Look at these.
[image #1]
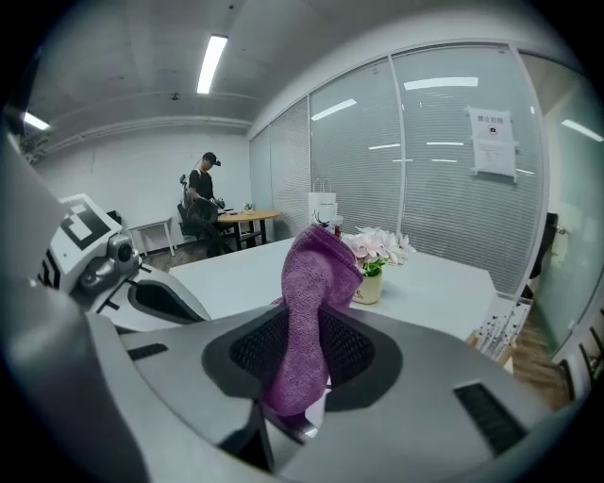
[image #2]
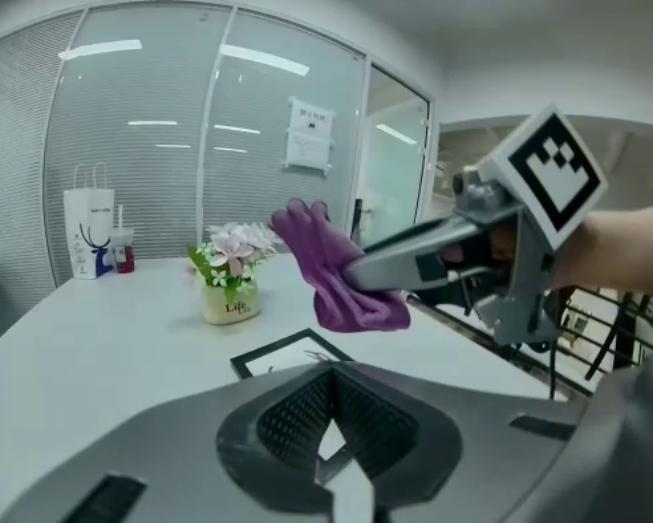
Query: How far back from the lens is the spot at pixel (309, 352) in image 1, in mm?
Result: about 92 mm
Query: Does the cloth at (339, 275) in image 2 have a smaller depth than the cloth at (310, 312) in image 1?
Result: no
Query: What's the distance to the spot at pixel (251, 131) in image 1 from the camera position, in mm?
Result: about 2797 mm
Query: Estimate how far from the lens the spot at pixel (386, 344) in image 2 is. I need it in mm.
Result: about 349 mm
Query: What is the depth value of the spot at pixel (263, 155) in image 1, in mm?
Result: about 2520 mm
